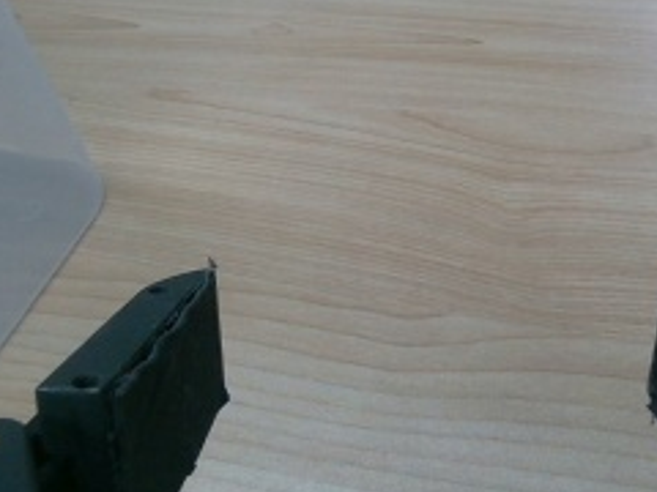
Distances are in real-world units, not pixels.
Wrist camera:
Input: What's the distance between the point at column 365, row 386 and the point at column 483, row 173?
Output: 95 millimeters
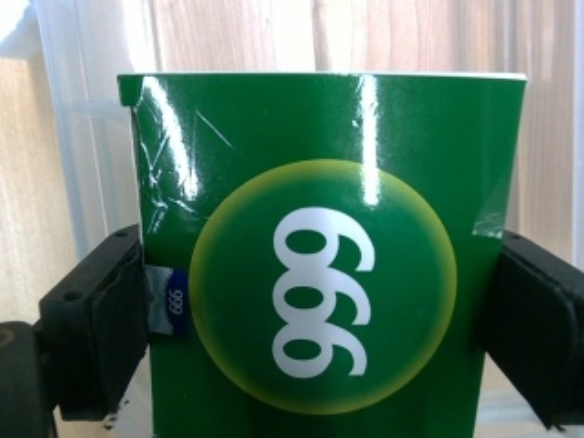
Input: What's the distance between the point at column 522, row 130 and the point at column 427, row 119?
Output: 162 millimeters
